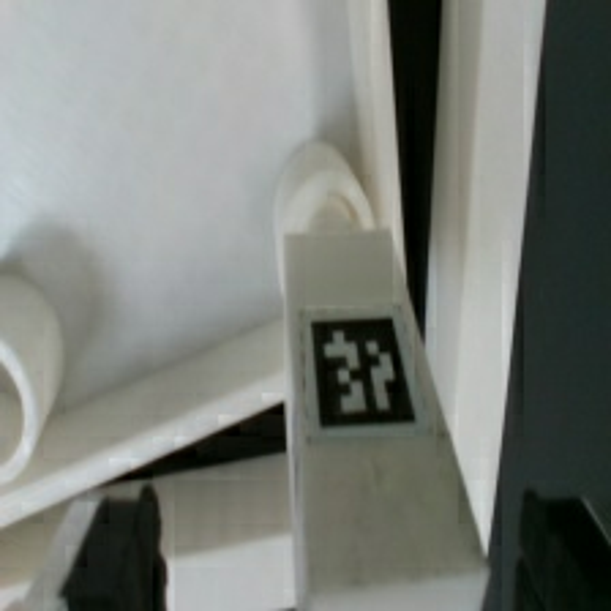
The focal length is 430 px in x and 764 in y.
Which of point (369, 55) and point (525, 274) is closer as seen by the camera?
point (369, 55)

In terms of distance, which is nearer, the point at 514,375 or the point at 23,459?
the point at 23,459

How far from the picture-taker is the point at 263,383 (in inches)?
6.27

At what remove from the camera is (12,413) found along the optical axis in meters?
0.150

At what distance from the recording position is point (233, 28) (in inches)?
5.65

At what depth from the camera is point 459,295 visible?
15.3cm

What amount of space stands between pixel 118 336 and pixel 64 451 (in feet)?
0.097

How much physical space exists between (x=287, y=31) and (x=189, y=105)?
3.6cm

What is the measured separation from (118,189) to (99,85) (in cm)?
2.0

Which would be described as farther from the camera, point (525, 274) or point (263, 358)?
point (525, 274)

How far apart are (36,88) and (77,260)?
3.5 centimetres

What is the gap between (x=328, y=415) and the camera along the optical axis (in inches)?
3.51

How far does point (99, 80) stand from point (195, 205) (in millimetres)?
38

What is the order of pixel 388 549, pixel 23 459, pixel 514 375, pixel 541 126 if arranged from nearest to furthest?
pixel 388 549, pixel 23 459, pixel 541 126, pixel 514 375

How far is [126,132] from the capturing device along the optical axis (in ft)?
0.483

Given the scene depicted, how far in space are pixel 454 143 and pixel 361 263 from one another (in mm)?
48

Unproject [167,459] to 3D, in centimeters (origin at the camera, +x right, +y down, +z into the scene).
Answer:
(-5.8, 3.7, 17.7)

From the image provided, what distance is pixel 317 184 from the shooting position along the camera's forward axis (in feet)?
0.482

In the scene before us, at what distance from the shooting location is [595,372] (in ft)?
0.672

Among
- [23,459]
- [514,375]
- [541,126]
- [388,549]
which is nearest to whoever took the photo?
[388,549]

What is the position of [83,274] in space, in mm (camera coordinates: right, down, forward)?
(-83, -5, 158)

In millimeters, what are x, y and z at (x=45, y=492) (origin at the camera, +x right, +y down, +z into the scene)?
(-95, 39, 155)

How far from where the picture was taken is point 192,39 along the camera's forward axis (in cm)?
14.2
